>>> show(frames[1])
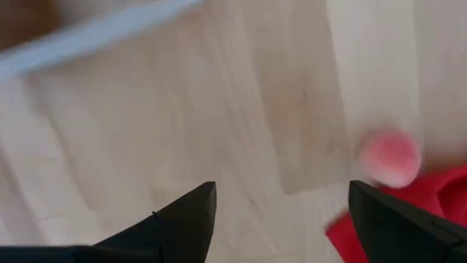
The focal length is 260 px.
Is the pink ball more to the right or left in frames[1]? Right.
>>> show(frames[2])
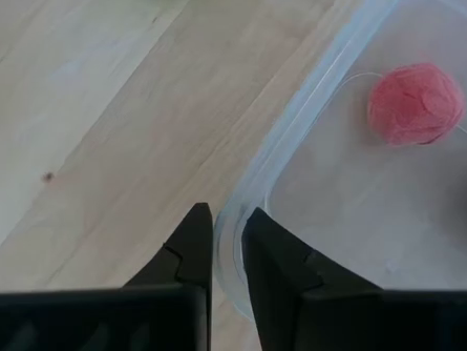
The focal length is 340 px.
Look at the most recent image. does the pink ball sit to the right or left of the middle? Right.
